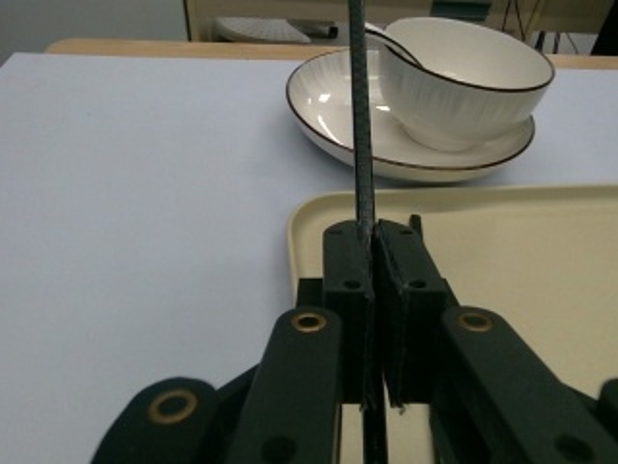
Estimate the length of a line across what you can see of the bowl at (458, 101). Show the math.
Actual span ~ 10.0 cm
Opposite edges: (380, 61), (532, 112)
Span in pixels = sqrt((532 - 380)**2 + (112 - 61)**2) = 160 px
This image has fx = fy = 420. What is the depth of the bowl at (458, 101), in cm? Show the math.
Distance from the camera = focal length * actual span / span in pixels = 420 * 10.0 / 160 = 26.2 cm
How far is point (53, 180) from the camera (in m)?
0.255
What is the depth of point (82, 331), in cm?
18.5
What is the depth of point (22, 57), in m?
0.367
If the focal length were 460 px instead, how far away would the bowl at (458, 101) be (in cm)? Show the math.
Distance from the camera = focal length * actual span / span in pixels = 460 * 10.0 / 160 = 28.8 cm
